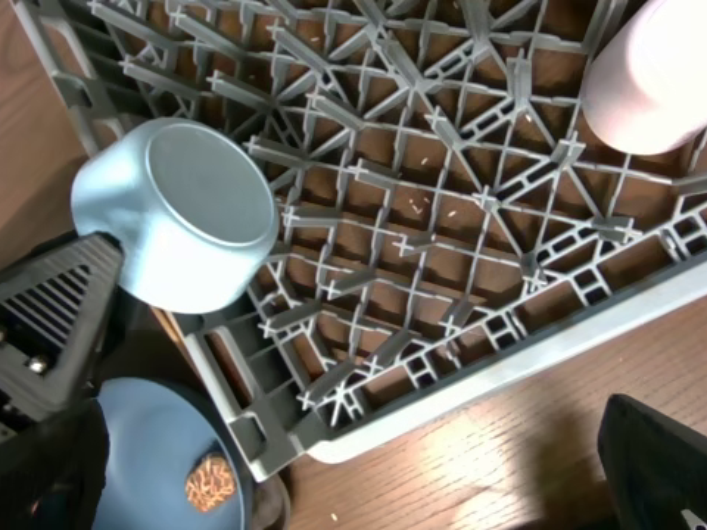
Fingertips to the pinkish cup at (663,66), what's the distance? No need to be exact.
~9 in

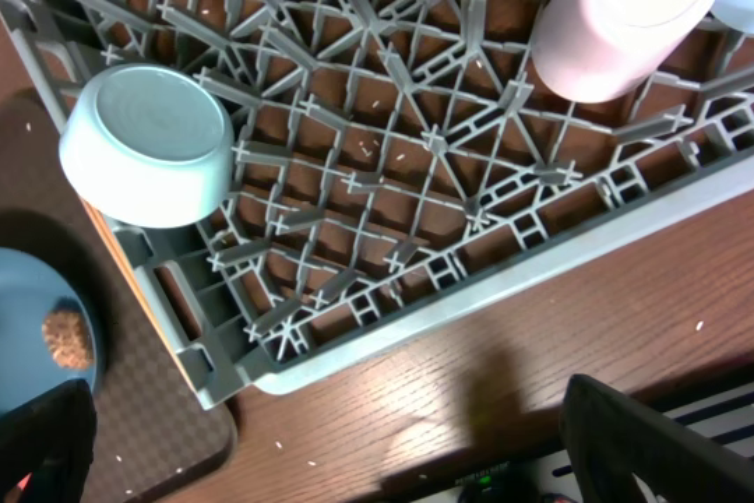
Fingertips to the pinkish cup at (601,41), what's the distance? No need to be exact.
~9 in

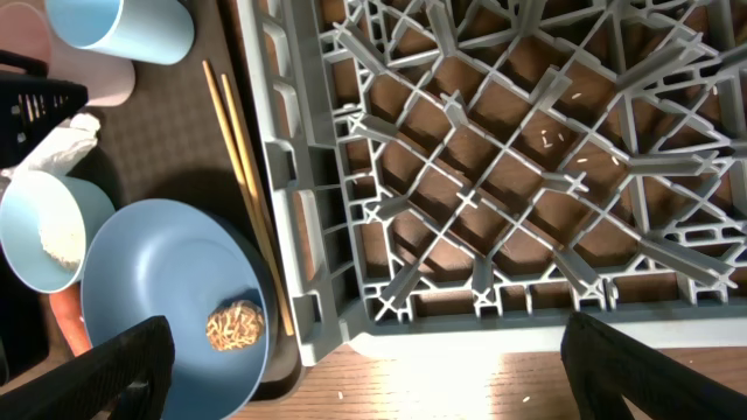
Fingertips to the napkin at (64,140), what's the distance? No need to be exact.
~17 in

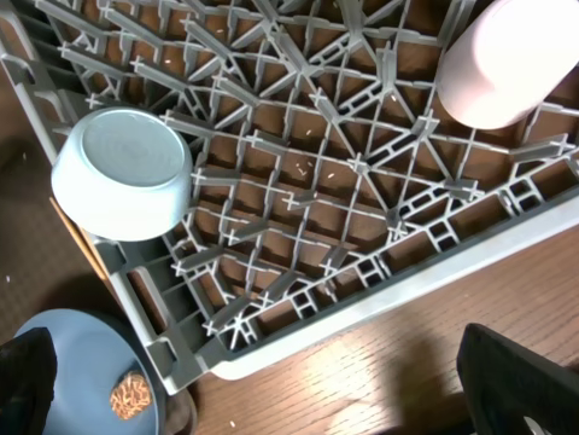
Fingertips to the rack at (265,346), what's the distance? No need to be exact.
~11 in

